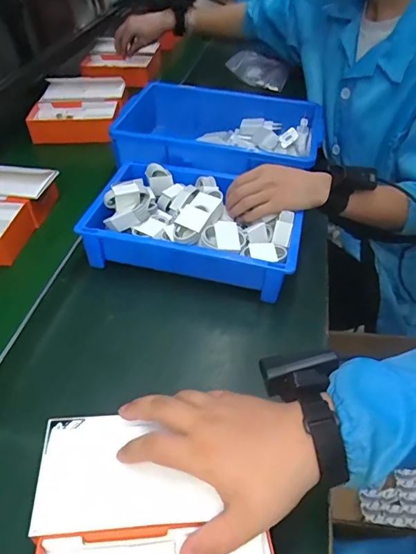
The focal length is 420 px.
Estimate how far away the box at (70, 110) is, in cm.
94.7
